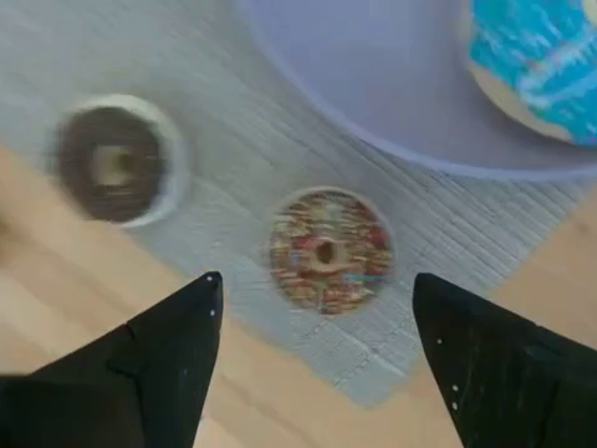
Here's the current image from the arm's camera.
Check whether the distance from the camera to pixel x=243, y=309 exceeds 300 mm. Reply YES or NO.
NO
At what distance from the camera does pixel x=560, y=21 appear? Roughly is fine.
105 mm
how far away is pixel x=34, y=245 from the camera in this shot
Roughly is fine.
179 mm
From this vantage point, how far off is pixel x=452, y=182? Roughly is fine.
157 mm
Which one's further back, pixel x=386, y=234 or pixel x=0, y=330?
pixel x=0, y=330
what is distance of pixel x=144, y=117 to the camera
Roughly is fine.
147 mm
